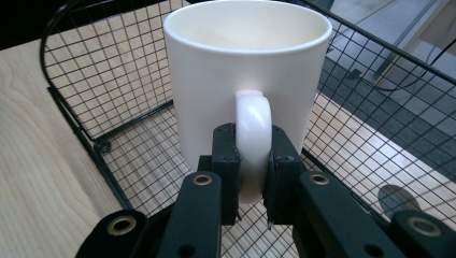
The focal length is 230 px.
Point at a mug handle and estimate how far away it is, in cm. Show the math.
Location: (254, 120)
Edge pixels: (237, 146), (270, 146)
Apparent size = 270 - 237 = 33 px
True size ≈ 1.1 cm
Depth = focal length × true size / apparent size = 230 × 1.1 / 33 = 7.7 cm
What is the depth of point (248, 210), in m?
0.25
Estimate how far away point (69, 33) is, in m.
0.41
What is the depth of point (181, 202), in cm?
6.0
